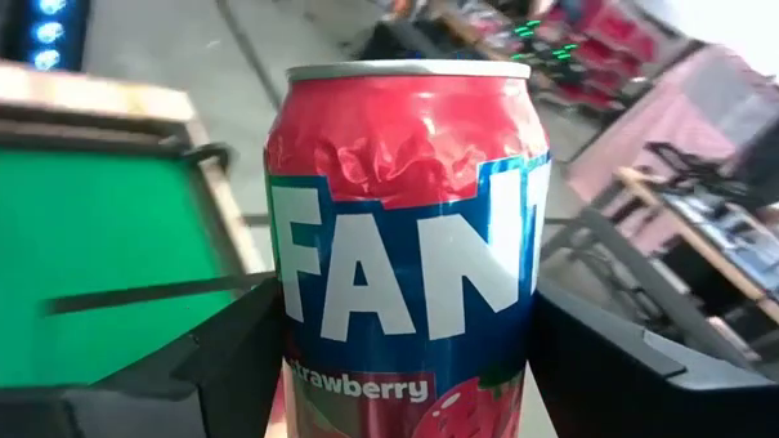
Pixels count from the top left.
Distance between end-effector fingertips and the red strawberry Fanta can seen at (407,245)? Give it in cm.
3.6
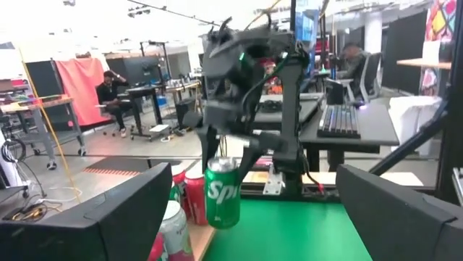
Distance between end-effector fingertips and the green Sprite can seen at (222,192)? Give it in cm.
28.9
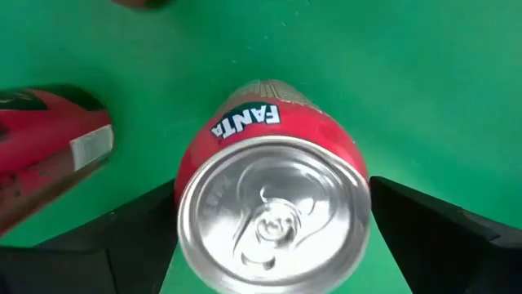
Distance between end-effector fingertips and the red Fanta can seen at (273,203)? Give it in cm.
3.3
